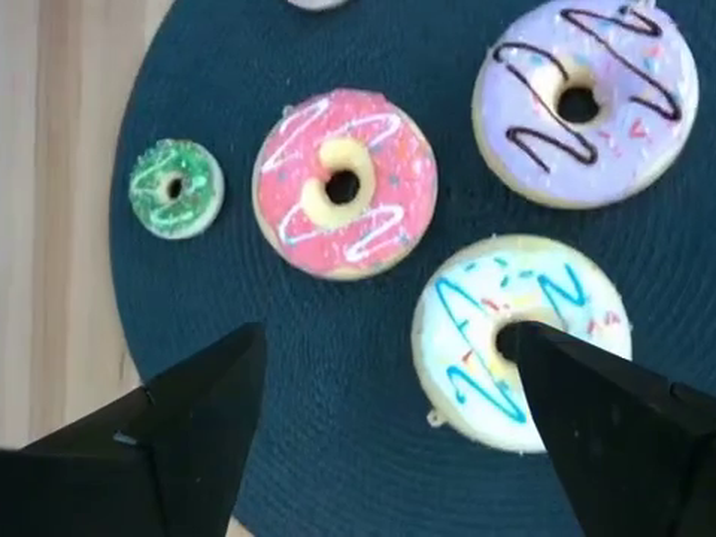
extra camera distance the spot at pixel (251, 492) compared to the spot at pixel (136, 421) (cm): 17.0
the spot at pixel (501, 267) depth (from camera) (cm): 17.9
the spot at pixel (679, 148) depth estimate (cm): 17.2
the spot at pixel (549, 160) distance from lens (cm): 18.0
3D dist the spot at pixel (566, 509) to the white donut seen at (466, 328) (cm): 8.9
depth of the white donut seen at (466, 328) (cm): 18.3
Euclidean distance the spot at pixel (136, 421) to the spot at pixel (549, 160) (cm): 16.6
range to the spot at pixel (566, 509) (cm): 19.7
